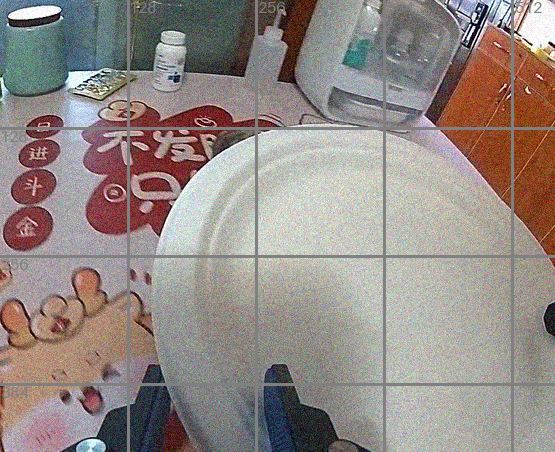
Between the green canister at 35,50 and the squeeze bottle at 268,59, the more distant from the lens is the squeeze bottle.
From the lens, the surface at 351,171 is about 19.5 cm away.
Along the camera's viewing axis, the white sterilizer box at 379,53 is 65.3 cm out.
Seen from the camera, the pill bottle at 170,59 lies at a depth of 57.4 cm.
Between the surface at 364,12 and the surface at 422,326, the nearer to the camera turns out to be the surface at 422,326.
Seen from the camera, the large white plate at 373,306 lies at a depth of 16.1 cm.
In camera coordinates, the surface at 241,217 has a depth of 15.8 cm.
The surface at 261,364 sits 12.8 cm from the camera.
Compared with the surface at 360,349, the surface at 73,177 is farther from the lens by 26.2 cm.
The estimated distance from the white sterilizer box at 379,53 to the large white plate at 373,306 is 62.6 cm.
